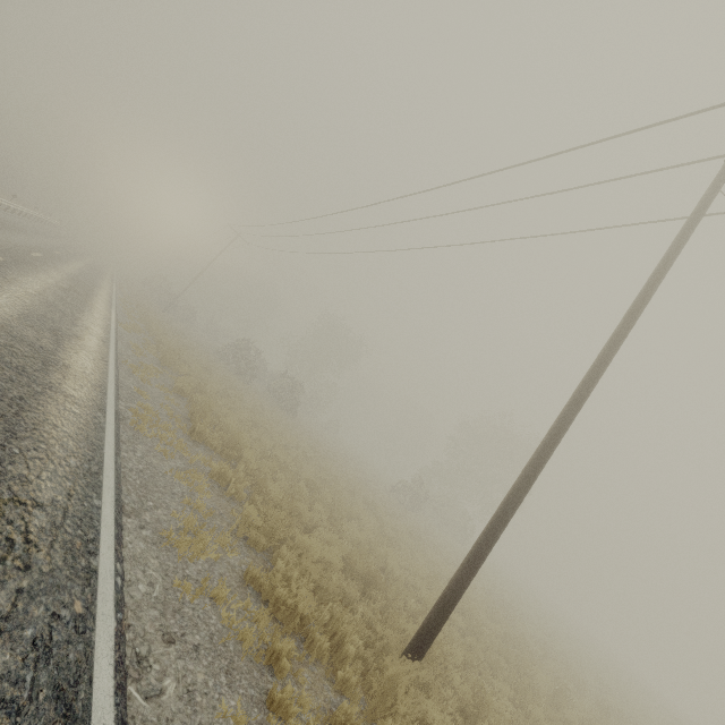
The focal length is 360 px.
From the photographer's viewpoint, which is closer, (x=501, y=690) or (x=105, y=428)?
(x=105, y=428)

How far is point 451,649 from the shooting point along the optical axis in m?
7.15

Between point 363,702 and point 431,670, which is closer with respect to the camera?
point 363,702

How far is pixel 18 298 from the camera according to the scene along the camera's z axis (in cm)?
894

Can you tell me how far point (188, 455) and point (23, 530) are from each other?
4990 mm

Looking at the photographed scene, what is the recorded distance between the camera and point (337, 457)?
26.1 metres

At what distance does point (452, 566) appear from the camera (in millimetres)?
17703

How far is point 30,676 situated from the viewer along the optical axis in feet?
7.72

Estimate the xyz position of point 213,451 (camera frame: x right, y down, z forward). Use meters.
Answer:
(-3.98, 2.38, 9.70)

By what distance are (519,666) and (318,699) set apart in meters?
8.82

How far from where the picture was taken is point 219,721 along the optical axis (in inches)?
125

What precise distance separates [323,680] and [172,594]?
2207 mm

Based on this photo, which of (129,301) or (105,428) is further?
(129,301)

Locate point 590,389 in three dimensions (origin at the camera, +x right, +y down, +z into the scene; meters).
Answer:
(4.17, 0.49, 6.62)

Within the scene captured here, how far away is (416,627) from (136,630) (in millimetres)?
5418

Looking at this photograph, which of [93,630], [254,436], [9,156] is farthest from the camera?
[9,156]

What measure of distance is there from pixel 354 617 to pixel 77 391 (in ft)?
21.0

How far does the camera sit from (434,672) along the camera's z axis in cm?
617

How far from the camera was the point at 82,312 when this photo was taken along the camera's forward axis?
12.6 meters

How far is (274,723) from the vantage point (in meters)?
3.54

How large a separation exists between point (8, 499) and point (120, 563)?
1.23m

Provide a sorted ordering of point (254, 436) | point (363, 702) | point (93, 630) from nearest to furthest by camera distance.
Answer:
1. point (93, 630)
2. point (363, 702)
3. point (254, 436)
